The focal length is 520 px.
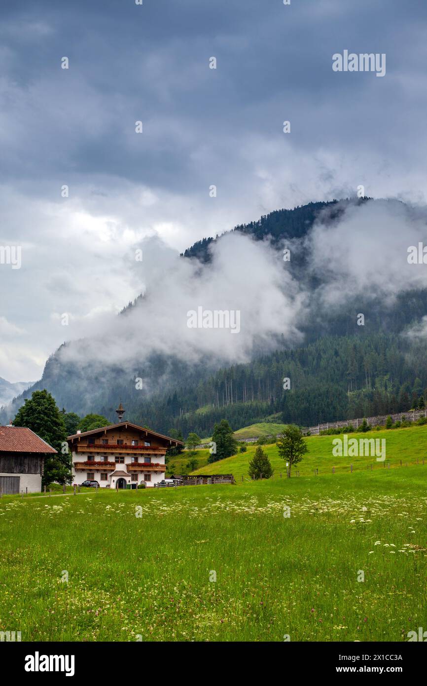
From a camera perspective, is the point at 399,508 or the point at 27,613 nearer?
the point at 27,613

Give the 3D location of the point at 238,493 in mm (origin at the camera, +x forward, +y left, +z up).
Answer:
(54594, -2645, -15690)

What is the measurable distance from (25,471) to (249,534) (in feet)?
179

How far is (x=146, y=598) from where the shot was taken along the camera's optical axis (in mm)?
13109

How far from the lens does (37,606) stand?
40.3 ft

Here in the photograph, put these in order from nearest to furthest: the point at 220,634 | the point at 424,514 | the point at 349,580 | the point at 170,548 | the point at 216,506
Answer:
the point at 220,634 → the point at 349,580 → the point at 170,548 → the point at 424,514 → the point at 216,506

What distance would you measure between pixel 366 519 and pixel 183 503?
19771mm

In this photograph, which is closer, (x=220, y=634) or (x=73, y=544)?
(x=220, y=634)

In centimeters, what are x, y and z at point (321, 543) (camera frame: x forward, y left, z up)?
(2050, -421, -782)

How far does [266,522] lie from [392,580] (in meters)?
12.6

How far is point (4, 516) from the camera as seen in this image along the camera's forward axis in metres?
31.8

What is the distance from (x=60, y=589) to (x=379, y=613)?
810 centimetres

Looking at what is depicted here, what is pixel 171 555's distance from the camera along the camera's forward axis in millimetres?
18109

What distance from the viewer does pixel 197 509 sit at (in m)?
35.6

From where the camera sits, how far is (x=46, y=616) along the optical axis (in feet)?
38.0

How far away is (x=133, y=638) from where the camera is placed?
10.4 meters

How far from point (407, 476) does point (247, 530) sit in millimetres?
46211

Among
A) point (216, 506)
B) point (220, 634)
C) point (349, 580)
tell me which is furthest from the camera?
point (216, 506)

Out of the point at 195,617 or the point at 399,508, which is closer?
the point at 195,617

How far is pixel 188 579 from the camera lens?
14953 mm

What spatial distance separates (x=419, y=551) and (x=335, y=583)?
19.0 ft

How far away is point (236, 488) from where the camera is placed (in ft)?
199
